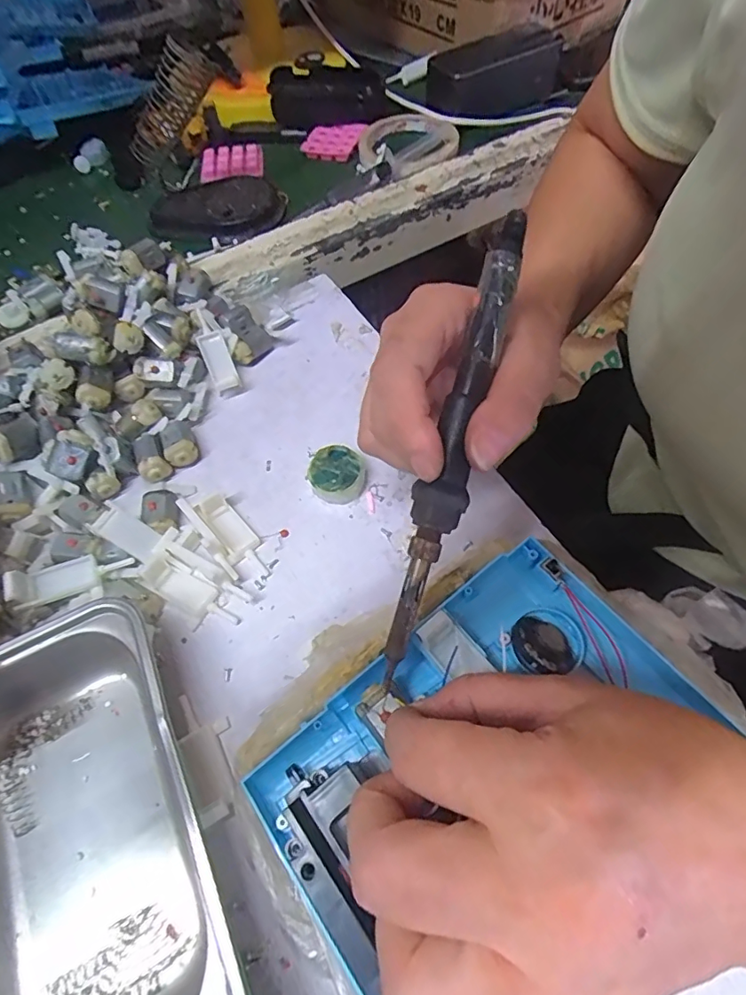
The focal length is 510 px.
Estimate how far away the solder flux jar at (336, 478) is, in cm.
30.6
